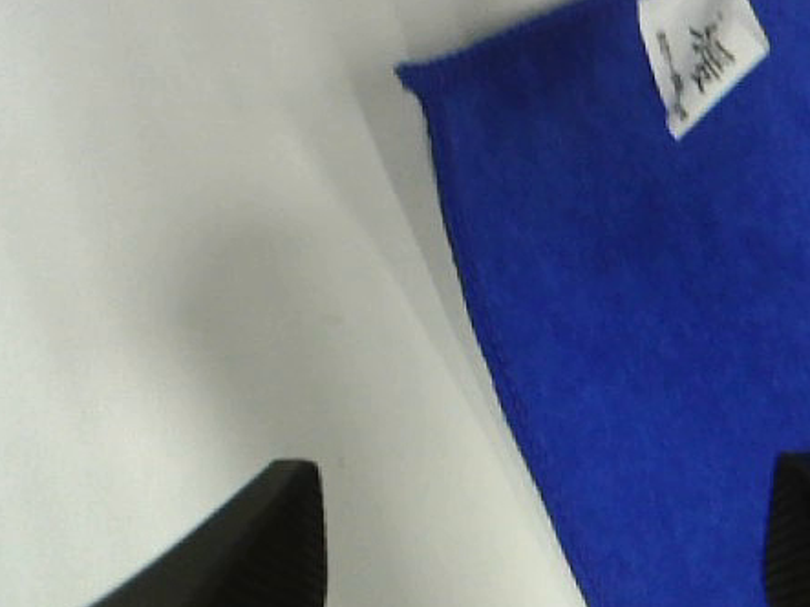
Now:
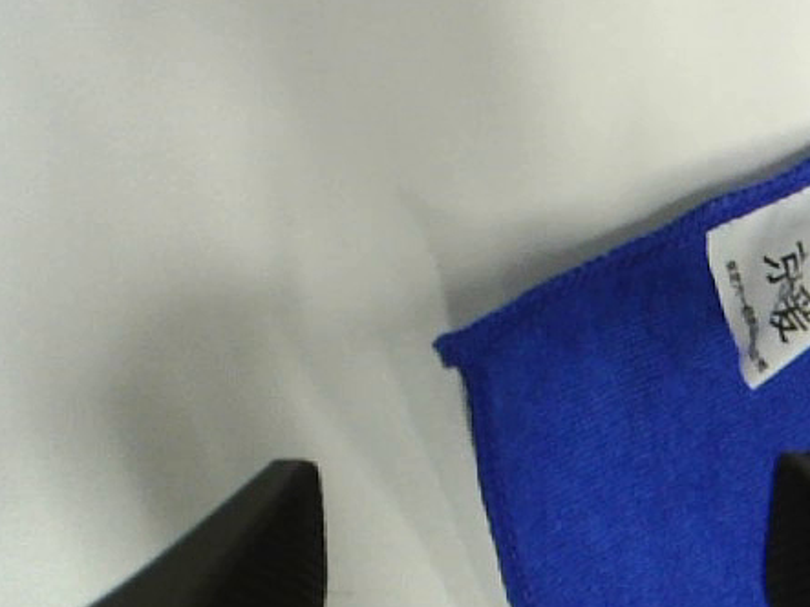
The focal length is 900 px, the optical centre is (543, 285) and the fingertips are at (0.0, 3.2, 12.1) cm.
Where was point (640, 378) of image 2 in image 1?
[583, 139]
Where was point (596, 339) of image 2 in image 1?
[543, 100]
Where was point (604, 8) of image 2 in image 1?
out of view
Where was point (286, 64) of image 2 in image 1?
out of view
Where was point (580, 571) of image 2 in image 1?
[534, 308]
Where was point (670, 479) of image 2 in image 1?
[610, 232]
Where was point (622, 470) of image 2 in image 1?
[569, 222]
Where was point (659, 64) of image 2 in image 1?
out of view
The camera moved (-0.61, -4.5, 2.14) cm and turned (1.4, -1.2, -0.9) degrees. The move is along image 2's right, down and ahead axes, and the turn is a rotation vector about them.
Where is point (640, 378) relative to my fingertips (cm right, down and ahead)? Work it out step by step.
Same point in image 1: (583, 139)
Lens distortion: small
With the camera's turn undone = (583, 139) rotated by (-1.4, 1.2, 0.9) degrees = (604, 162)
Parallax in y = 162 - 378 = -216 px
Pixels from centre = 162 - 285 = -123 px
Depth = (focal length · move down - pixels from centre · move ahead) / parallax = (900 · (-4.5) - (-123) · 2.14) / (-216) = (-4050 - (-263.22)) / (-216) = -3786.78 / (-216) = 17.5 cm
Right of the camera = (x - centre x) · depth / focal length = (640 - 543) · 17.5 / 900 = 1.9 cm
Down from the camera = (y - centre y) · depth / focal length = (378 - 285) · 17.5 / 900 = 1.8 cm
From the fingertips = (right, down, depth) - fingertips = (1.9, 1.8, 17.5) - (0.0, 3.2, 12.1) = (1.9, -1.4, 5.4) cm
Is that point where the fingertips would close? no
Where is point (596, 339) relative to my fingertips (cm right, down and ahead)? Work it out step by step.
Same point in image 1: (543, 100)
Lens distortion: small
With the camera's turn undone = (543, 100) rotated by (-1.4, 1.2, 0.9) degrees = (565, 123)
Parallax in y = 123 - 339 = -216 px
Pixels from centre = 123 - 285 = -162 px
Depth = (focal length · move down - pixels from centre · move ahead) / parallax = (900 · (-4.5) - (-162) · 2.14) / (-216) = (-4050 - (-346.68)) / (-216) = -3703.32 / (-216) = 17.1 cm
Right of the camera = (x - centre x) · depth / focal length = (596 - 543) · 17.1 / 900 = 1.0 cm
Down from the camera = (y - centre y) · depth / focal length = (339 - 285) · 17.1 / 900 = 1.0 cm
From the fingertips = (right, down, depth) - fingertips = (1.0, 1.0, 17.1) - (0.0, 3.2, 12.1) = (1.0, -2.2, 5.0) cm
Is that point where the fingertips would close? no
